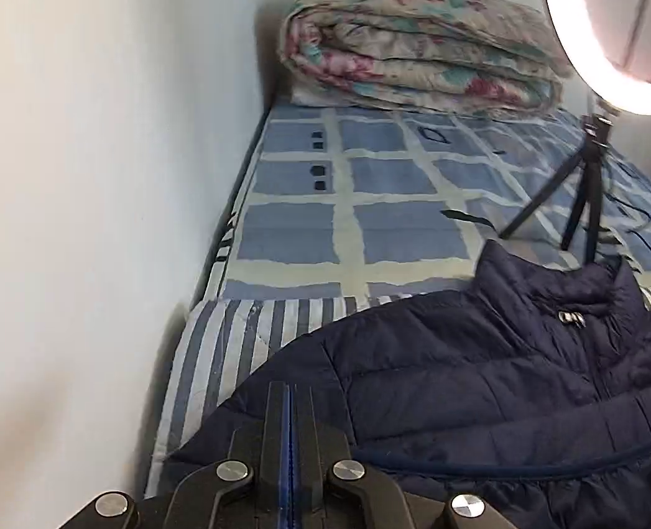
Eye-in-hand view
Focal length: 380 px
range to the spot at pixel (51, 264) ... 6.3 inches.
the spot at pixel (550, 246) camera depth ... 17.7 inches.
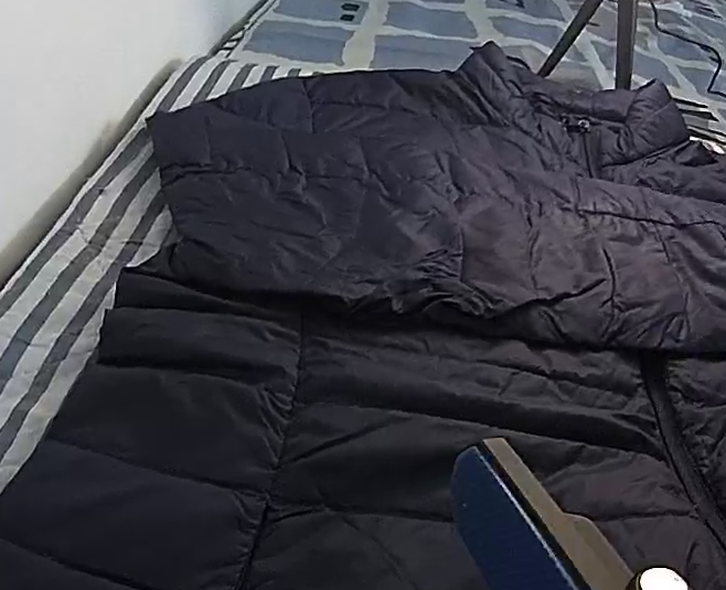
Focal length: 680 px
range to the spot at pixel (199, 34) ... 25.9 inches.
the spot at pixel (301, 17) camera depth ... 31.3 inches.
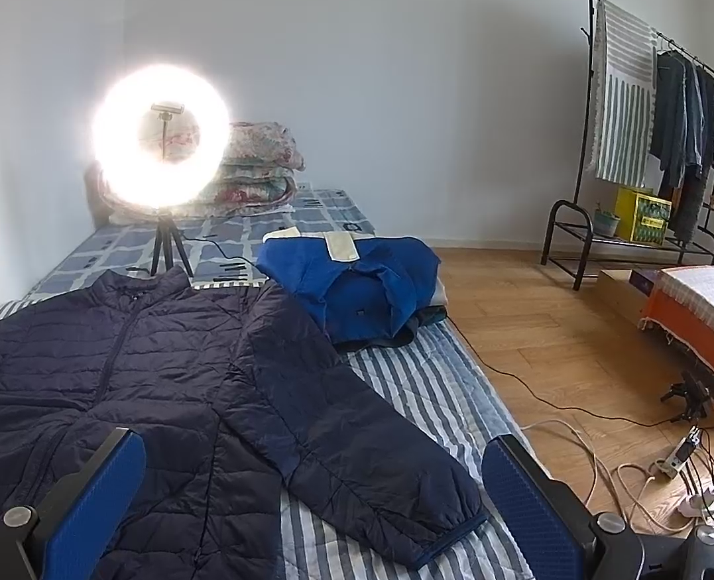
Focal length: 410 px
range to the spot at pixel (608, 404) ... 40.5 inches.
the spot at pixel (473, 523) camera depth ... 14.2 inches.
